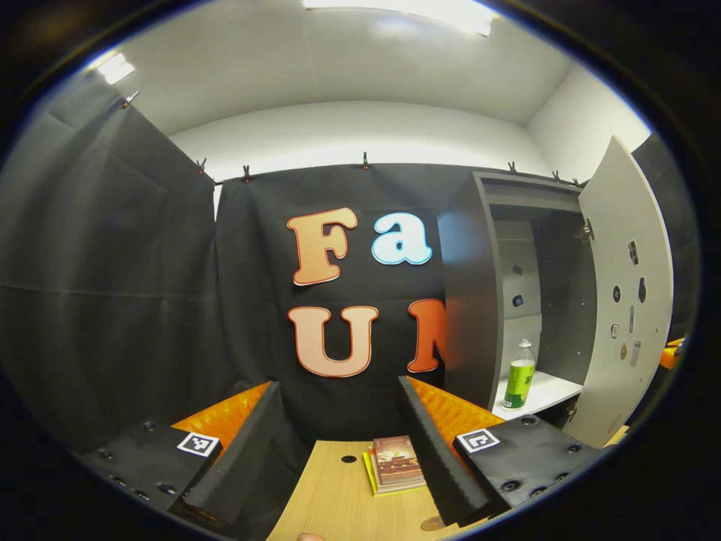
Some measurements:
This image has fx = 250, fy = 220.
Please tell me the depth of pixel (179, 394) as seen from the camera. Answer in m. 0.465
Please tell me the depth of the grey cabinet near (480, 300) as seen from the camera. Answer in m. 0.516
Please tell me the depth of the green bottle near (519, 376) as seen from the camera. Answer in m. 0.445
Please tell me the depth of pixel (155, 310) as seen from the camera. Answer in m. 0.476
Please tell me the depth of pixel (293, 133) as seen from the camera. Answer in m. 1.741
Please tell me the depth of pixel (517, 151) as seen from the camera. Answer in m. 1.527
